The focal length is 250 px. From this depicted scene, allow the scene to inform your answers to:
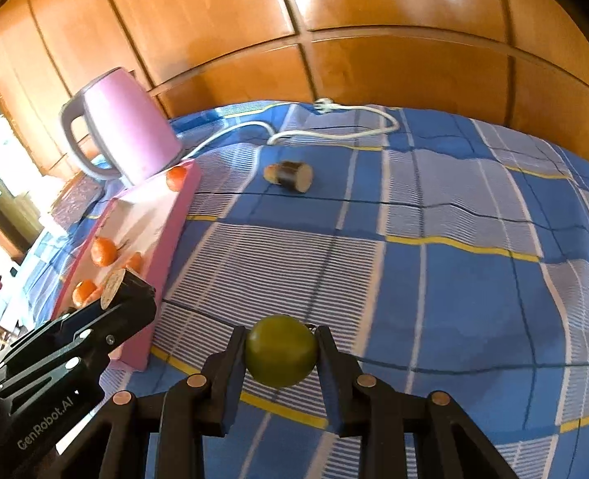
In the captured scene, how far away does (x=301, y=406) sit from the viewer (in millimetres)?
128

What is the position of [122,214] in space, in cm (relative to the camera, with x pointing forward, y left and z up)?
(36.2, 29.6, 5.1)

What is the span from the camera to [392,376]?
13.0 centimetres

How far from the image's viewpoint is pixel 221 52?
15.49 inches

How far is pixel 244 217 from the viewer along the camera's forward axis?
0.268 meters

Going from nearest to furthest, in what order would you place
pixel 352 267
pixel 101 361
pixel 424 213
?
pixel 101 361 < pixel 352 267 < pixel 424 213

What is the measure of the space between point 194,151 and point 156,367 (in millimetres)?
388

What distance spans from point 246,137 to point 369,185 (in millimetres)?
242

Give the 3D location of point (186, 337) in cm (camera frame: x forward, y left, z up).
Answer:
(17.7, 8.6, -7.7)

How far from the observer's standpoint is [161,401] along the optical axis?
0.204 feet

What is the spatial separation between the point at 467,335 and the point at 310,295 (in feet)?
0.393

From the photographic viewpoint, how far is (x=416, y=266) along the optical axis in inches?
7.15

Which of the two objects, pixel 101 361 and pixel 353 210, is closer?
pixel 101 361

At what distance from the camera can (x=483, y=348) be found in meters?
0.121

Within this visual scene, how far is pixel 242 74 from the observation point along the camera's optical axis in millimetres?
426

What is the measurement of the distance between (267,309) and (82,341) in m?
0.132

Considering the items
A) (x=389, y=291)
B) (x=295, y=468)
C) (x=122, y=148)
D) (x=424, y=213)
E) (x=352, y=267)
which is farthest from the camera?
(x=122, y=148)

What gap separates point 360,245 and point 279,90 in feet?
1.274

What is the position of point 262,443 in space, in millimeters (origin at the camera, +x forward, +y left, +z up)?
(114, 18, -122)

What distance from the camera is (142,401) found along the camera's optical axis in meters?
0.060

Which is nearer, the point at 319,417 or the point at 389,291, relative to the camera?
the point at 319,417

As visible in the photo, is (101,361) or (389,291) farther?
(389,291)

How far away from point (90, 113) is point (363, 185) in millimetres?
444
